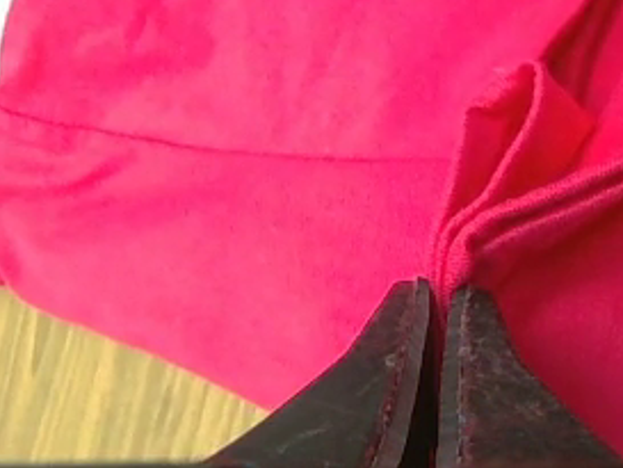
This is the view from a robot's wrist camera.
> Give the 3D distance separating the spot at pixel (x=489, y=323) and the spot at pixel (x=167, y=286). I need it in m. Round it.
0.18 meters
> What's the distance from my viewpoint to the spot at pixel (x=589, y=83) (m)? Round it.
0.20 meters
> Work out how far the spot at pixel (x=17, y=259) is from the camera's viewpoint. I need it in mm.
330 millimeters
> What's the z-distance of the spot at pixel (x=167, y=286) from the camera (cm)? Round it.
29 centimeters
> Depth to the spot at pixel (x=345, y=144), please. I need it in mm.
243 millimeters
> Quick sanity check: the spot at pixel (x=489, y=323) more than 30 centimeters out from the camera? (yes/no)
No
